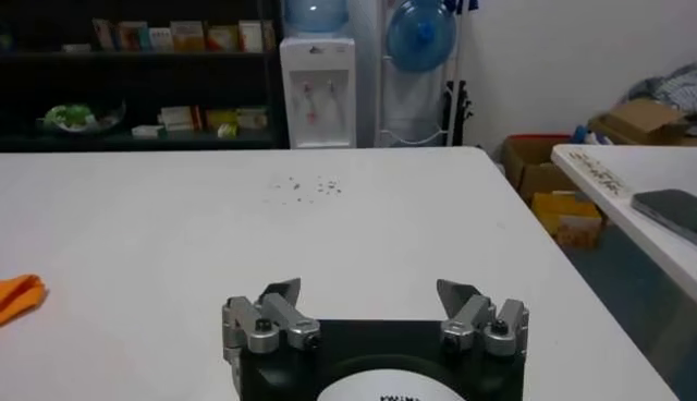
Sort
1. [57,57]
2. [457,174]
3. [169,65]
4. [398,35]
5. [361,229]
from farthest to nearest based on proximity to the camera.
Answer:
[169,65], [57,57], [398,35], [457,174], [361,229]

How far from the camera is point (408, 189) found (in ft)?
1.80

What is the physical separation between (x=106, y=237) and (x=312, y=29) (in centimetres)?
123.6

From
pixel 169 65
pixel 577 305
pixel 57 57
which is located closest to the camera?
pixel 577 305

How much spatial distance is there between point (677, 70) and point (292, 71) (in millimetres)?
1911

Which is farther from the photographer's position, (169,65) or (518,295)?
(169,65)

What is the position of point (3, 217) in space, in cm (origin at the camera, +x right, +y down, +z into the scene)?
(-49.5, 2.2, 50.3)

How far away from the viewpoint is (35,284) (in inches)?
14.75

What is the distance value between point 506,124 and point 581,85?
402 mm

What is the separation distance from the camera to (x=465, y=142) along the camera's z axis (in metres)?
1.98

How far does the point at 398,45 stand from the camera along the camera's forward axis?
137.8 cm

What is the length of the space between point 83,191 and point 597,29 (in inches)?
83.81

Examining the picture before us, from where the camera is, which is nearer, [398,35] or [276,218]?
[276,218]

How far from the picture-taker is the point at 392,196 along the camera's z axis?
53.0cm

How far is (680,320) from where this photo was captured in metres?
0.48

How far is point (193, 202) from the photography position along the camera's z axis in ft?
1.73

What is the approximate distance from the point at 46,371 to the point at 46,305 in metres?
0.09

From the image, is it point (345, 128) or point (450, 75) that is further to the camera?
point (450, 75)

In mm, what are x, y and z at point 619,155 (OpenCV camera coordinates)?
(411, -72, 545)

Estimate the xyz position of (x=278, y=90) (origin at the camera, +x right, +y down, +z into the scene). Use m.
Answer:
(-0.363, -0.542, 1.740)

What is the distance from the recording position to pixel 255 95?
1815 millimetres

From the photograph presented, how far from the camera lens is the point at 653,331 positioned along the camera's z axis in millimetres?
534

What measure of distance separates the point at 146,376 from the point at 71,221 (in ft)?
1.06
